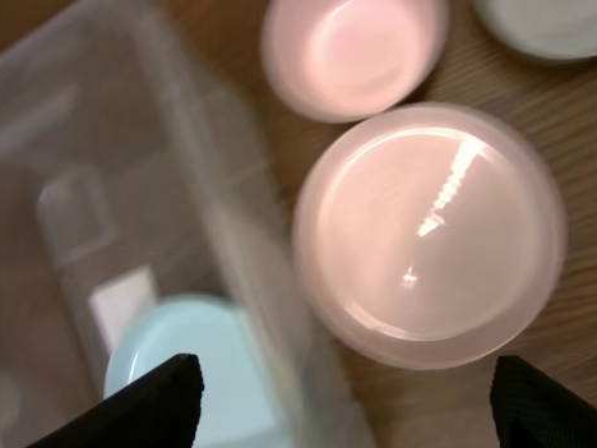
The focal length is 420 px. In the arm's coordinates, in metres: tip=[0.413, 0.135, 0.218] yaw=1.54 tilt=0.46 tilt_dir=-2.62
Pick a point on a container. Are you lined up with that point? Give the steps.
Container: pixel (103, 184)
Where the gripper would land: (415, 262)
Gap right in the picture ≈ -0.293 m
Gap up in the picture ≈ 0.062 m
Picture right, in the arm's axes = (cos(yaw), sin(yaw)) = (cos(1.54), sin(1.54)) = (0.031, 1.000)
Picture up, in the arm's axes = (-sin(yaw), cos(yaw)) = (-1.000, 0.031)
Move = gap right × picture right + gap up × picture up = -0.293 × (0.031, 1.000) + 0.062 × (-1.000, 0.031) = (-0.071, -0.291) m
New position = tip + move = (0.413, 0.135) + (-0.071, -0.291) = (0.342, -0.156) m
Distance to move = √((-0.071)² + (-0.291)²) = 0.300 m
Lined up (within 0.02 m)? 0.300 ≥ 0.02, so no
